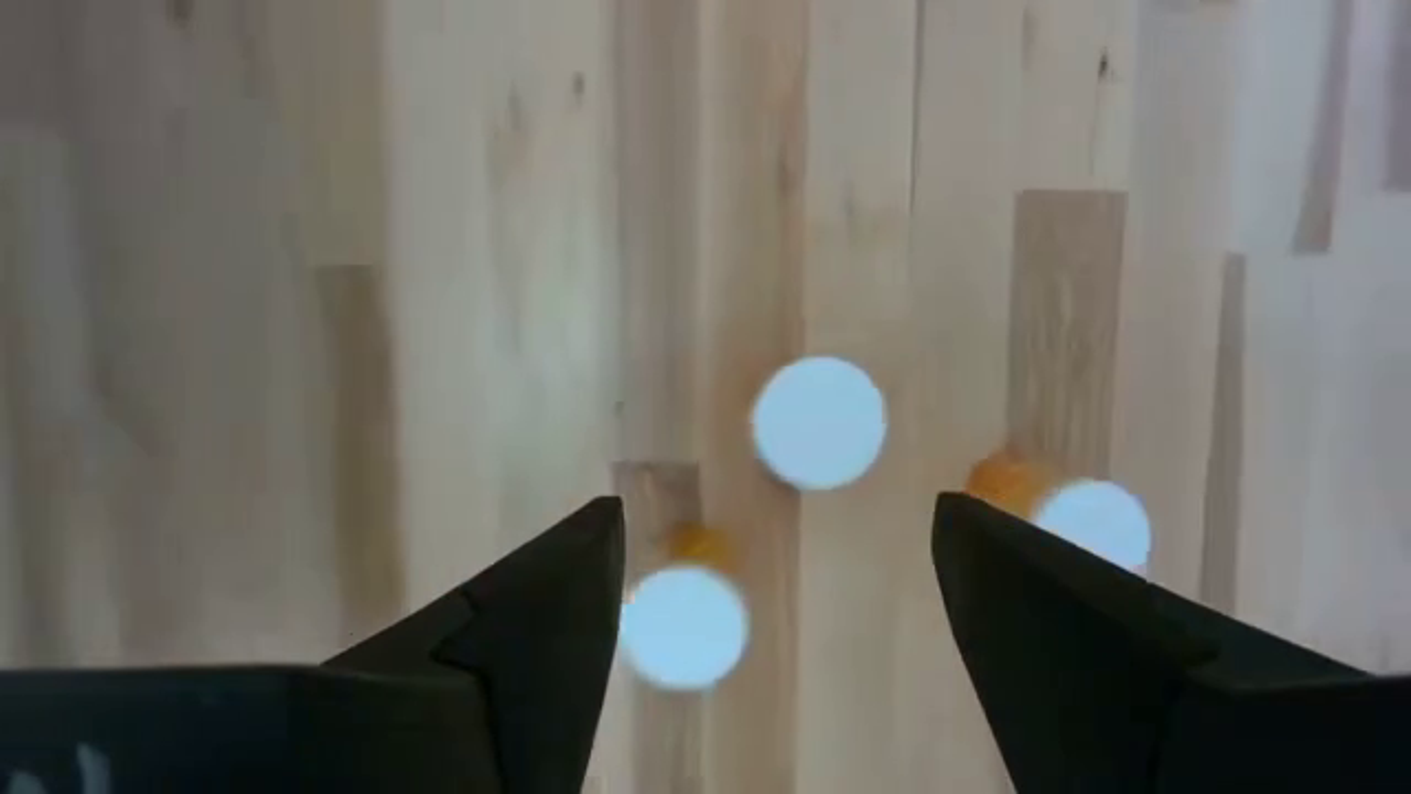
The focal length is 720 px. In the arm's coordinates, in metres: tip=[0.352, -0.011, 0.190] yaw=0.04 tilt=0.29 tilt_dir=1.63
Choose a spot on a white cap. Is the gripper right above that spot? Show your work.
White cap: pixel (821, 406)
Going straight down, the gripper lands at: (740, 421)
Gap right in the image: about 0.024 m
Gap up in the image: about 0.010 m
Image right, in the arm's axes = (cos(yaw), sin(yaw)) = (cos(0.04), sin(0.04)) = (0.999, 0.040)
Image up, in the arm's axes = (-sin(yaw), cos(yaw)) = (-0.040, 0.999)
Move = gap right * image right + gap up * image up = 0.024 * (0.999, 0.040) + 0.010 * (-0.040, 0.999) = (0.024, 0.011) m
New position = tip + move = (0.352, -0.011) + (0.024, 0.011) = (0.376, 0.000) m
Length of the move = sqrt(0.024^2 + 0.011^2) = 0.026 m
Lined up (within 0.02 m)? 0.026 >= 0.02, so no
